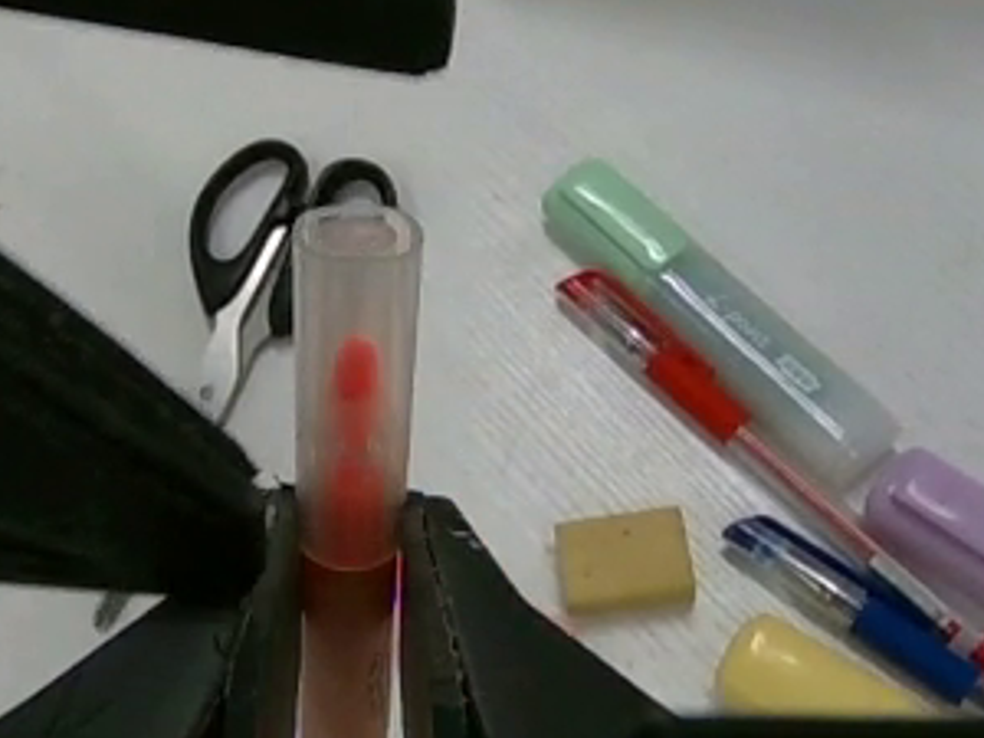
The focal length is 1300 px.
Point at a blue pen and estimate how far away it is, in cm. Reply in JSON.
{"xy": [841, 595], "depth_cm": 30.9}
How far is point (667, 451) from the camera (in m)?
0.342
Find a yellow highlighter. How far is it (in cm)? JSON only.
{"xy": [775, 674], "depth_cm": 29.4}
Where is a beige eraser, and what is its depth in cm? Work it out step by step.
Position in the image: (624, 562)
Edge pixels: (558, 573), (691, 555)
Span in the image = sqrt((691 - 558)**2 + (573 - 555)**2) = 134 px
True span ~ 3.3 cm
Distance = focal length * true span / span in the image = 1300 * 3.3 / 134 = 32.0 cm
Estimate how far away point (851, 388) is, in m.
0.329
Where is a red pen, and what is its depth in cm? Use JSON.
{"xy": [595, 300], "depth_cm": 36.0}
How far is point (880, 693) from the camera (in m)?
0.291
